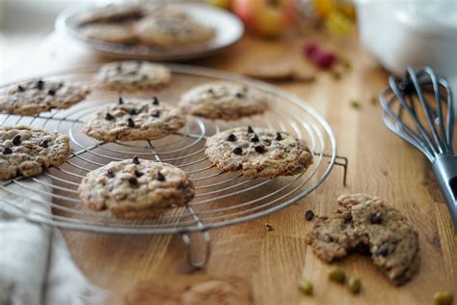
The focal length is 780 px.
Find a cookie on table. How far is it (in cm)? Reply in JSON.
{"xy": [136, 188], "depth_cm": 54.1}
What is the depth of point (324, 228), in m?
0.560
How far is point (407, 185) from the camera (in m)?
0.625
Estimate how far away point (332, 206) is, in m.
0.592
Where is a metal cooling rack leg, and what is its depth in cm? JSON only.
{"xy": [189, 245], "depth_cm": 54.1}
